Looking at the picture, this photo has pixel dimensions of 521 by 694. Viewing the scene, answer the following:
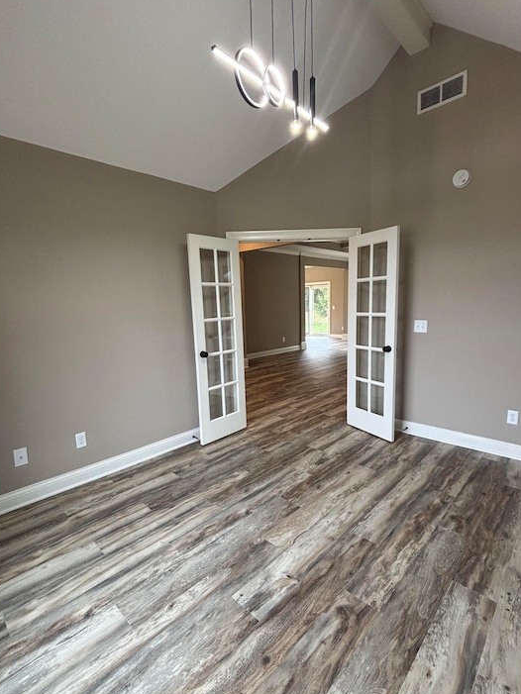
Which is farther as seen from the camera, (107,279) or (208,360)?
(208,360)

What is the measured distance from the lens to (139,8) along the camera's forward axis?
81.5 inches

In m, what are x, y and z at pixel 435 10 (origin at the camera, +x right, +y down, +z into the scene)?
(1.43, -2.74, 2.83)

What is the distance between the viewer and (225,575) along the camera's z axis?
179cm

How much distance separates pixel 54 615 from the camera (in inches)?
63.6

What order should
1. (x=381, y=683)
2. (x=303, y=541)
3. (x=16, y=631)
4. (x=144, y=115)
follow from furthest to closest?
(x=144, y=115), (x=303, y=541), (x=16, y=631), (x=381, y=683)

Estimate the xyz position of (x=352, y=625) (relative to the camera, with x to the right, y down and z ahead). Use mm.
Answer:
(426, 1293, 1483)

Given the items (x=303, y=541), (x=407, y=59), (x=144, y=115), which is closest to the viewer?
(x=303, y=541)

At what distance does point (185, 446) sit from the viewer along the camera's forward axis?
3.49m

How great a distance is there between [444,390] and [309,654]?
2.66 metres

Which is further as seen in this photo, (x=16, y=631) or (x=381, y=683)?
(x=16, y=631)

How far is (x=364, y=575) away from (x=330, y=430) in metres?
1.99

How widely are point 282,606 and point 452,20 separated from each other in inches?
172

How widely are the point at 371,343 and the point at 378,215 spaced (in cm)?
136

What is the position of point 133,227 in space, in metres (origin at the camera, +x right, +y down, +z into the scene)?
(-1.15, -1.08, 3.08)

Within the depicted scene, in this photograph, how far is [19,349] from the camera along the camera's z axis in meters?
2.47

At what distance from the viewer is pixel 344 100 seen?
348cm

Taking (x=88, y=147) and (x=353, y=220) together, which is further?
(x=353, y=220)

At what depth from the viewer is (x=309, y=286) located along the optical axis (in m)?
13.5

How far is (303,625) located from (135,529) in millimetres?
1276

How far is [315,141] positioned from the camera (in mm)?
3536

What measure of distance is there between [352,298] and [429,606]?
280 cm

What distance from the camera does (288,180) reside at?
362 centimetres
